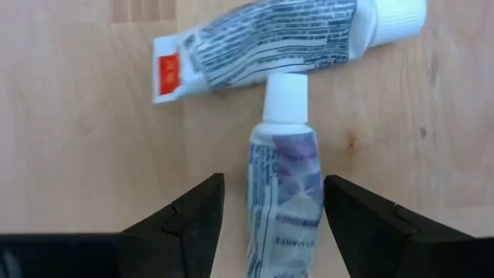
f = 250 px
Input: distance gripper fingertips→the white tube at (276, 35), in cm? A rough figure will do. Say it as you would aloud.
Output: six centimetres
